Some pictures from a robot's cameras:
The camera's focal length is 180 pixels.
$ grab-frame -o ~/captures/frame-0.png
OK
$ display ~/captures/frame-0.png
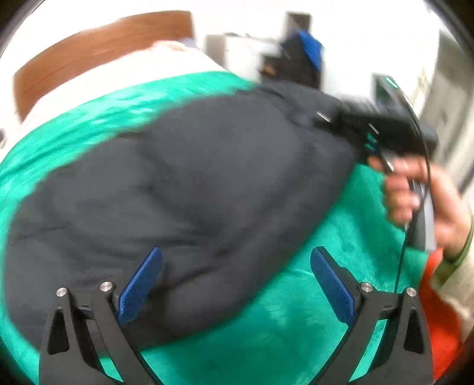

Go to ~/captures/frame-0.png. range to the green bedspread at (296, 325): 142 mm
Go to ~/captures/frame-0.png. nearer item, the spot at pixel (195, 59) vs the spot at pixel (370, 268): The spot at pixel (370, 268)
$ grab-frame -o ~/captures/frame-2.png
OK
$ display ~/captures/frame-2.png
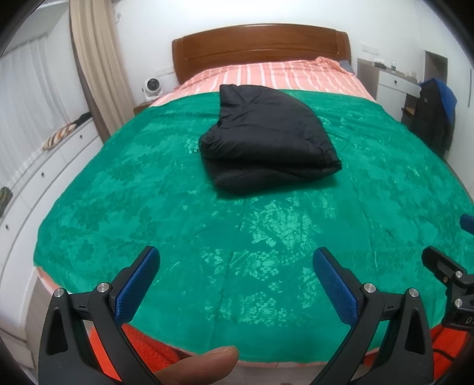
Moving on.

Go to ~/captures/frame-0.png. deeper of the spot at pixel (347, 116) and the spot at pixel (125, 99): The spot at pixel (125, 99)
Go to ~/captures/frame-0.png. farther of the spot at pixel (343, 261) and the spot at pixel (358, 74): The spot at pixel (358, 74)
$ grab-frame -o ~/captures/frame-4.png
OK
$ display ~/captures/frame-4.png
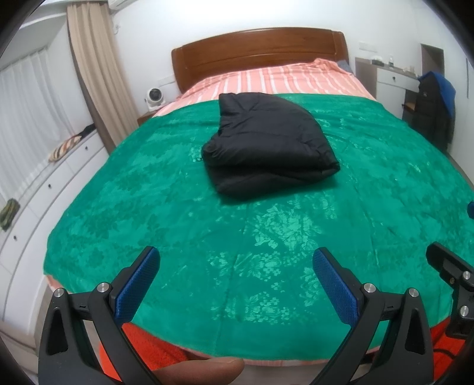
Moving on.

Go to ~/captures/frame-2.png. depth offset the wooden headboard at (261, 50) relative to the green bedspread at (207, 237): 1030 mm
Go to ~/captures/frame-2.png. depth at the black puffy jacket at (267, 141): 323 mm
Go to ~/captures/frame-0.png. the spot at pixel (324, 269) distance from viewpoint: 86 mm
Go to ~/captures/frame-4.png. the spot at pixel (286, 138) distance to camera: 343 mm
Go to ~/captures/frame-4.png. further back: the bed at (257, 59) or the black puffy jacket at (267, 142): The bed
